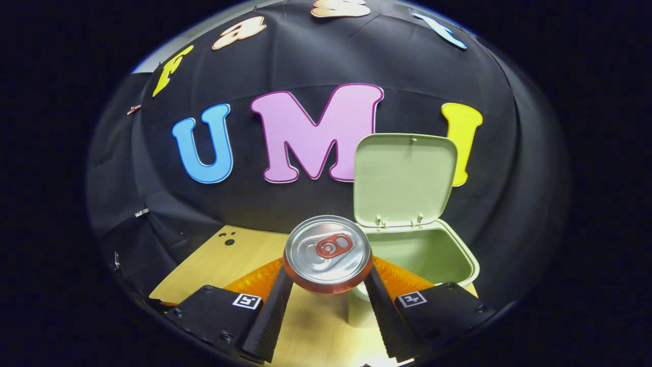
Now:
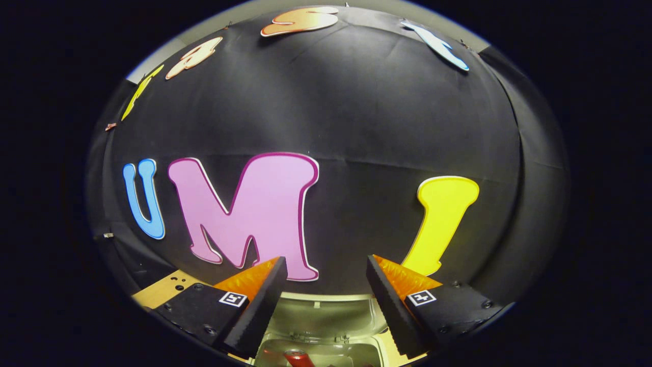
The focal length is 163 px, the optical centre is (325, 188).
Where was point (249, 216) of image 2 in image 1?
[334, 125]
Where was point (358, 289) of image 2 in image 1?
hidden
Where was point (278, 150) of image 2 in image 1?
[355, 82]
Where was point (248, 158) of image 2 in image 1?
[336, 86]
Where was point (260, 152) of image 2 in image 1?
[343, 83]
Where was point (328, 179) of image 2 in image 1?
[388, 98]
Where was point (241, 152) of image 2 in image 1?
[328, 83]
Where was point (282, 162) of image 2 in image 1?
[359, 88]
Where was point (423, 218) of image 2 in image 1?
[447, 127]
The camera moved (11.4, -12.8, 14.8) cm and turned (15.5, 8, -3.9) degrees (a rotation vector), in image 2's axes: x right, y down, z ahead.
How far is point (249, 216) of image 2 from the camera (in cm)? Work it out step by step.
Same point in image 1: (334, 125)
Lens distortion: too large to triangulate
Depth ≈ 26.7 cm
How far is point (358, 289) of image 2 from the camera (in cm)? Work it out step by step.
Same point in image 1: hidden, so can't triangulate
Depth ≈ 31.8 cm
